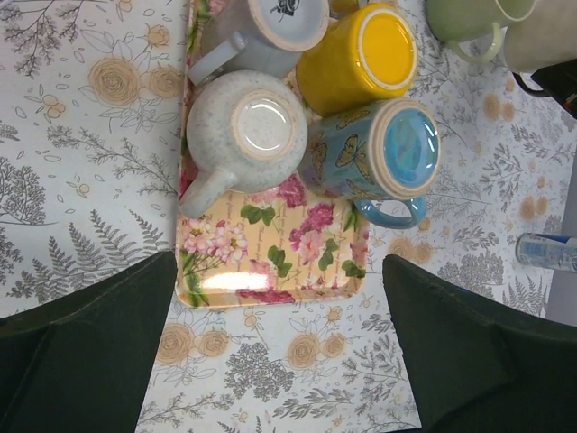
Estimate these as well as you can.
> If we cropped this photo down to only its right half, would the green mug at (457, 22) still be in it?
Yes.
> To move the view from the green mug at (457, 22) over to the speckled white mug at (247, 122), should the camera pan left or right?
Left.
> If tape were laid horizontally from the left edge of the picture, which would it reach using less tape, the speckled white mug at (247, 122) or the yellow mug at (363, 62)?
The speckled white mug.
